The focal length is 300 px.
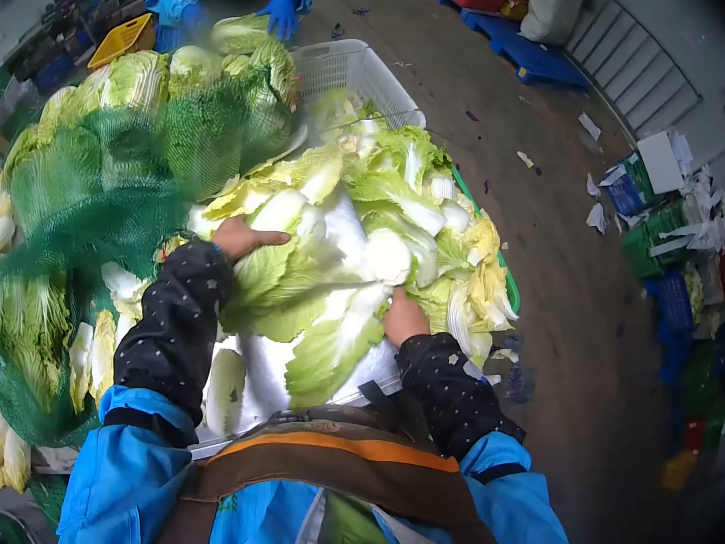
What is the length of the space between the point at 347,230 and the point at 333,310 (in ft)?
0.539

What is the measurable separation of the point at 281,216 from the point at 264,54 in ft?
1.139

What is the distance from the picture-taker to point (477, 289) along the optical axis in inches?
31.89

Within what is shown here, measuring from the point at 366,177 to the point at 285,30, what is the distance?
48.8 cm

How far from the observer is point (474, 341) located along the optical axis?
712 millimetres

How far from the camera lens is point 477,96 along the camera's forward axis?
1902mm

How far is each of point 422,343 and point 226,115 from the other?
48.2 centimetres

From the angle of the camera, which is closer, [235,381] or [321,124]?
[235,381]

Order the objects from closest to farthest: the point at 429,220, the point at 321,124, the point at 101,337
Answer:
the point at 101,337 < the point at 429,220 < the point at 321,124

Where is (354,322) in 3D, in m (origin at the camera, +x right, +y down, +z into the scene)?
(-0.013, 0.088, 0.521)

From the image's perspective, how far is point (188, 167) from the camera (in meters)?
0.442

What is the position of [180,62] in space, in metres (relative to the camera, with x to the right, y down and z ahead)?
(-0.461, -0.553, 0.534)

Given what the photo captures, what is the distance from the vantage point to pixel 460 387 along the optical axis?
1.181 ft

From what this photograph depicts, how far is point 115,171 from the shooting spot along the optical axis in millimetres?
407

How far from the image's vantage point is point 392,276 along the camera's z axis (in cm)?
53.2

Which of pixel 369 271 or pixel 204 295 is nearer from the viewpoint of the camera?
pixel 204 295

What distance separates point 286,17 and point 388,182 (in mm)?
565

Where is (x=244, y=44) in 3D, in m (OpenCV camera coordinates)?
(-0.311, -0.632, 0.608)

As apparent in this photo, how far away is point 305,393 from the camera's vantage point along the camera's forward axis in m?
0.464

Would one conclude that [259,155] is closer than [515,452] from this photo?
No

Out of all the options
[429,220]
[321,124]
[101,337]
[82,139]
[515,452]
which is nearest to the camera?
[515,452]

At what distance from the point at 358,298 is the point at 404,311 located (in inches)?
3.66

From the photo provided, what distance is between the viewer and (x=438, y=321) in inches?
28.79
